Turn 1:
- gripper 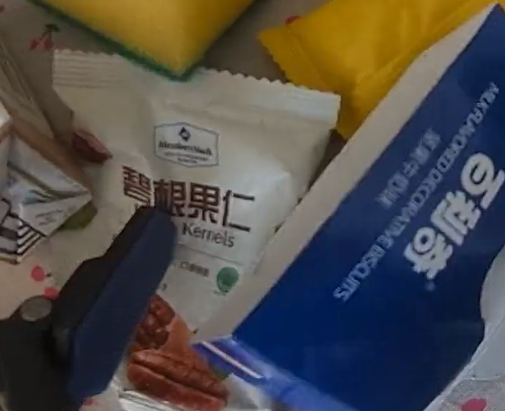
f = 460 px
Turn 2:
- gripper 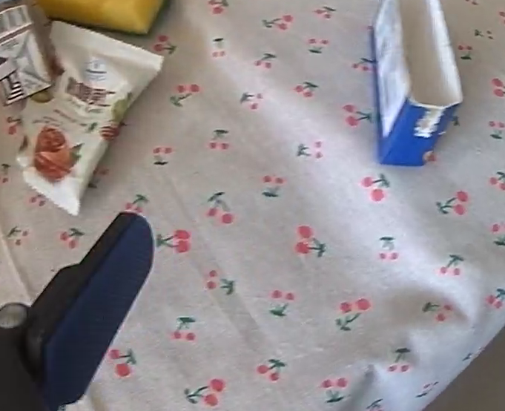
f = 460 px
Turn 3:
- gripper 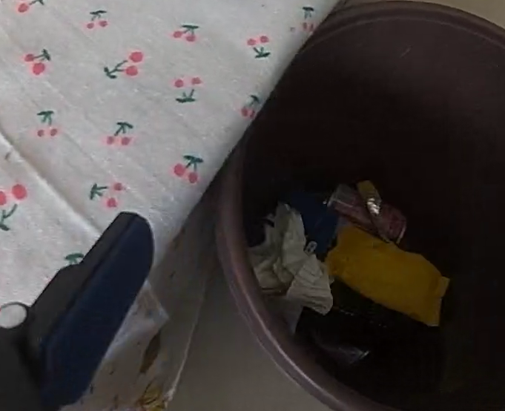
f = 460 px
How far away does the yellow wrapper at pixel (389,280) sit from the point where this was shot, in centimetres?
41.7cm.
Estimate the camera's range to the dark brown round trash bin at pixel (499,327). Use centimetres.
31.8cm.
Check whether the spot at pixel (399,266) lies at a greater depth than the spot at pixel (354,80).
Yes.
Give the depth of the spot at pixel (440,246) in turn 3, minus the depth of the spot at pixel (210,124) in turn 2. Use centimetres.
19.0cm.
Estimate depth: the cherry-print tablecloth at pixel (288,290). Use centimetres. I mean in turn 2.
21.7cm.
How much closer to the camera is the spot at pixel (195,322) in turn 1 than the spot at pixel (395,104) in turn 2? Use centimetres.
7.0cm.
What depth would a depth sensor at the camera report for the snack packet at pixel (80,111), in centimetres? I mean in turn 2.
25.2cm.
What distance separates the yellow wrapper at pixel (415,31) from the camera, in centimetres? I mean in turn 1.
10.6cm.
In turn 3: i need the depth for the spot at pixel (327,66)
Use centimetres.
27.4cm.
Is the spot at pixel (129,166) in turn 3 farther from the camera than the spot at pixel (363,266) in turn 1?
Yes.
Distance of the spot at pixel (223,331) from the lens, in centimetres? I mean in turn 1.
7.9cm.
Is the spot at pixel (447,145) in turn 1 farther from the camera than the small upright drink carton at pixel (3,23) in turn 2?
No.
